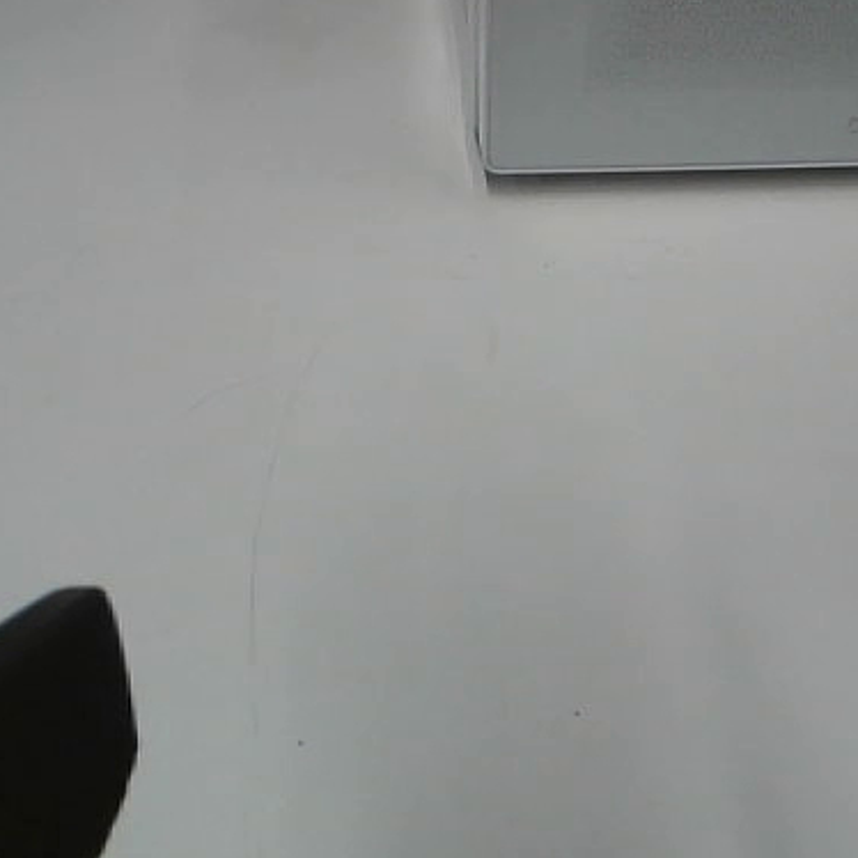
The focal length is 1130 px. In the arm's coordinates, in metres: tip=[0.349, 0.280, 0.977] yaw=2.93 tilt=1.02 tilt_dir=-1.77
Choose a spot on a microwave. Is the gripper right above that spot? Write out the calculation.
Microwave: at (643, 30)
Going straight down, the gripper lands: below the image
Gap right in the image ≈ 0.033 m
Gap up in the image ≈ 0.356 m
Image right, in the arm's axes = (cos(yaw), sin(yaw)) = (cos(2.93), sin(2.93)) = (-0.978, 0.210)
Image up, in the arm's axes = (-sin(yaw), cos(yaw)) = (-0.210, -0.978)
Move = gap right · image right + gap up · image up = 0.033 · (-0.978, 0.210) + 0.356 · (-0.210, -0.978) = (-0.107, -0.341) m
Target = tip + move = (0.349, 0.280) + (-0.107, -0.341) = (0.242, -0.061) m
Length of the move = √((-0.107)² + (-0.341)²) = 0.357 m
Lined up (within 0.02 m)? 0.357 ≥ 0.02, so no
